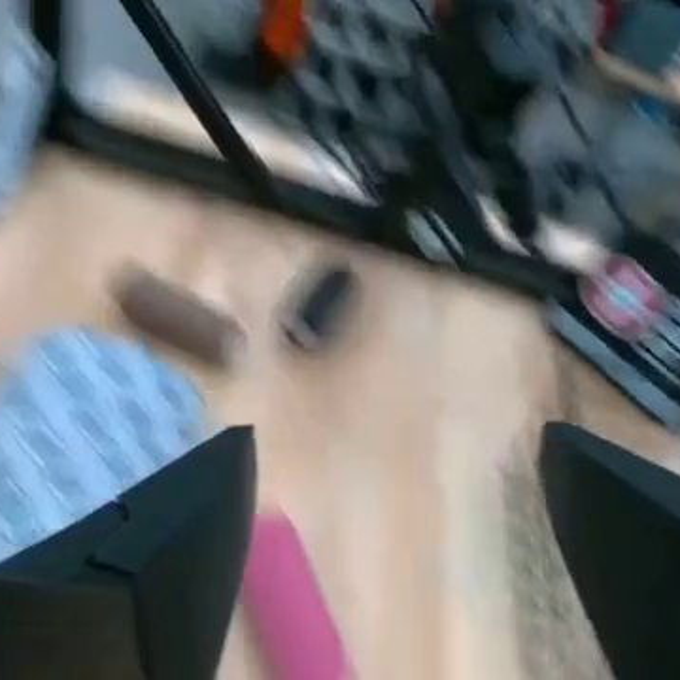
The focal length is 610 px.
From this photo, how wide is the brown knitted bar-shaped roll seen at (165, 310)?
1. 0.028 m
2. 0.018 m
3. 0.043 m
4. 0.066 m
3.
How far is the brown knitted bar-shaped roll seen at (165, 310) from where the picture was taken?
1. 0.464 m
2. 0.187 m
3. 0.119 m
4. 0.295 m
1.
